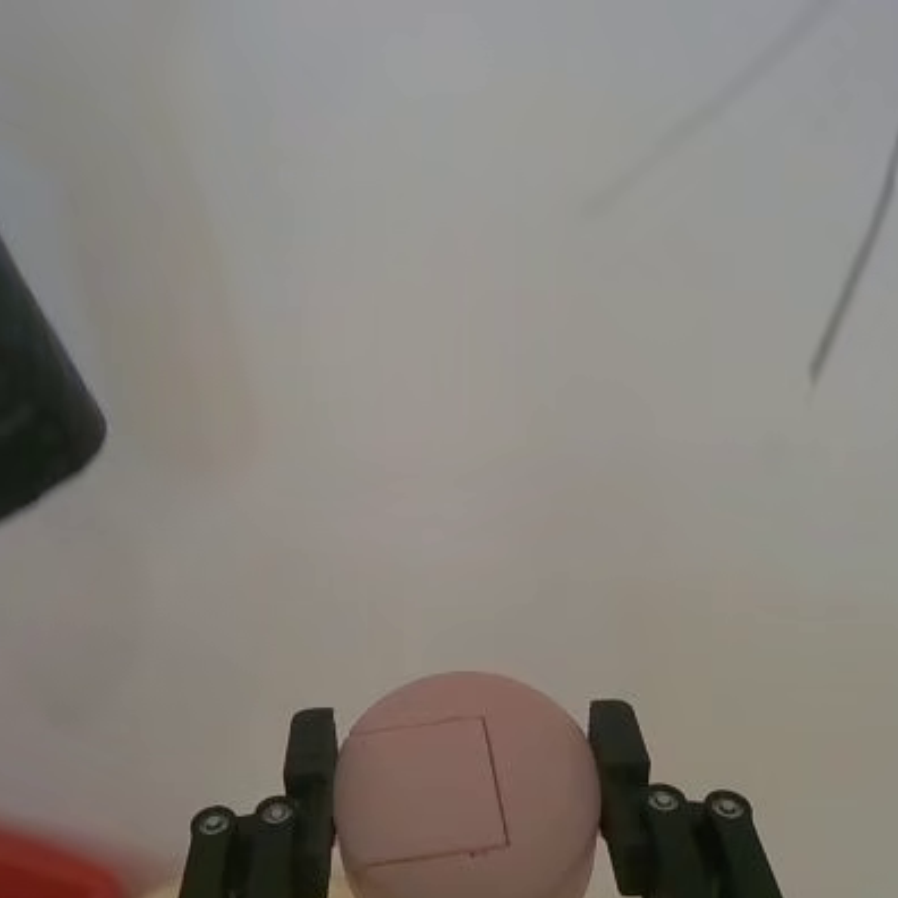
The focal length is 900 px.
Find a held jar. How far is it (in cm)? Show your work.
Location: (456, 794)
Edges: (337, 802), (600, 792)
Size in pixels = √((600 - 337)² + (802 - 792)²) = 263 px
Real size ≈ 4.6 cm
Distance = focal length · real size / size in pixels = 900 · 4.6 / 263 = 15.7 cm
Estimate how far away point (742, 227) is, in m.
0.238
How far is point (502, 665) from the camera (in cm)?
31.2
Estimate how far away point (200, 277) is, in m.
0.291
